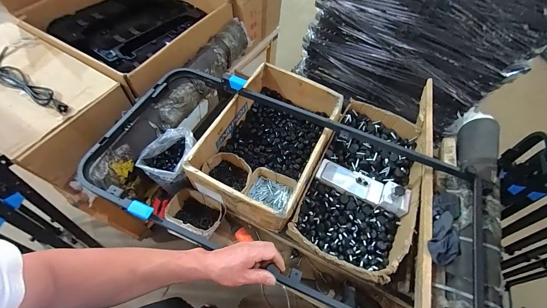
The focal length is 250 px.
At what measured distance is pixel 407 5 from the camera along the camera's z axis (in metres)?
1.130

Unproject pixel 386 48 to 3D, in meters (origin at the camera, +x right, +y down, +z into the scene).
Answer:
(0.607, -0.561, 1.311)

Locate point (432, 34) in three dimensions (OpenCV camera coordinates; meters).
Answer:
(0.745, -0.561, 1.145)

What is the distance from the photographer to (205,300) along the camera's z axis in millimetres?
1280

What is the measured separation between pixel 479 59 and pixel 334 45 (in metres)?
0.730

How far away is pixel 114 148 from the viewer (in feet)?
2.375

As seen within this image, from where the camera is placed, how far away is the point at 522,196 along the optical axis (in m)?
0.791

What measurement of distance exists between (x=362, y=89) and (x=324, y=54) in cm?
33.0

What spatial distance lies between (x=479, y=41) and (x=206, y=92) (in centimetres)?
120.8

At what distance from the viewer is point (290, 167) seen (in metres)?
0.892

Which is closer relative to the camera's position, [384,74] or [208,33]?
[208,33]

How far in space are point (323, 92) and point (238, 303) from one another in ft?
3.712

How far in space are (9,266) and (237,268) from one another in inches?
12.18

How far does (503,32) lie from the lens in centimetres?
101.7

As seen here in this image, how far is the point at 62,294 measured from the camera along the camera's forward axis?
1.194 feet

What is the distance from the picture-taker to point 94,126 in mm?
789

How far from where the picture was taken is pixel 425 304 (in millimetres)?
583

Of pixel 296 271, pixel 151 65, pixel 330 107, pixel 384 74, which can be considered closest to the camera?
pixel 296 271

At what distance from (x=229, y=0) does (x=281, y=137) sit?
589mm

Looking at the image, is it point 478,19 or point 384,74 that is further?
point 384,74

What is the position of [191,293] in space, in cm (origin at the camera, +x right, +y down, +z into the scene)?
(-43.7, 74.0, 130.3)

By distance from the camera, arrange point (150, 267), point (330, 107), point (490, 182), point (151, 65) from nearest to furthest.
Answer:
1. point (150, 267)
2. point (490, 182)
3. point (151, 65)
4. point (330, 107)
